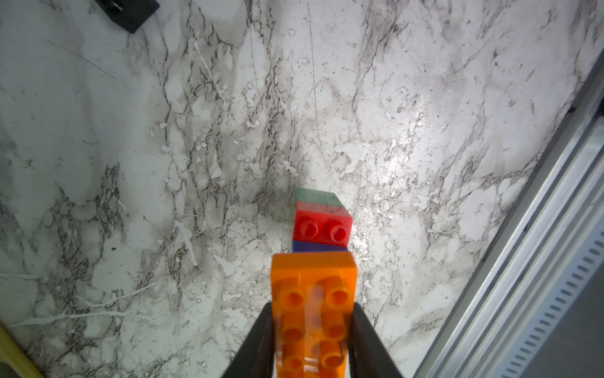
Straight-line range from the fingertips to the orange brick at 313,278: 2.5 cm.
